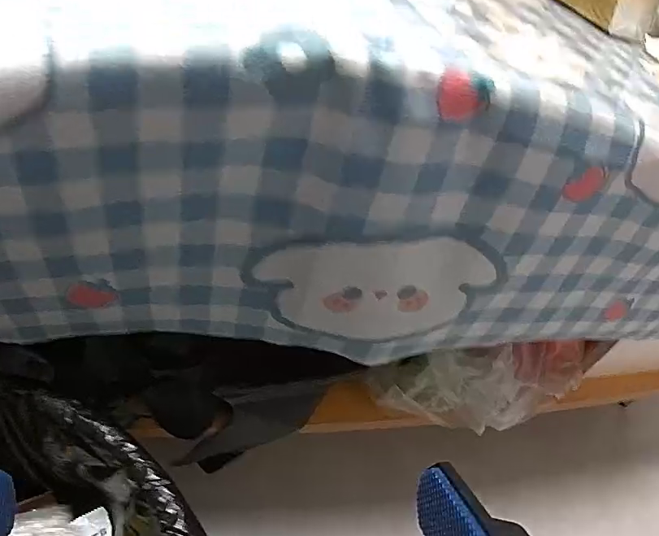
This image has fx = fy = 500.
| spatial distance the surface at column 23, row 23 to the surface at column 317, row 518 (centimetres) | 49.9 |
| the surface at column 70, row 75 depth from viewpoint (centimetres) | 13.1 |
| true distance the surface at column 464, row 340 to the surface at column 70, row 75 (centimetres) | 24.8 |
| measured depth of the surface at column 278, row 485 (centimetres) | 49.2 |
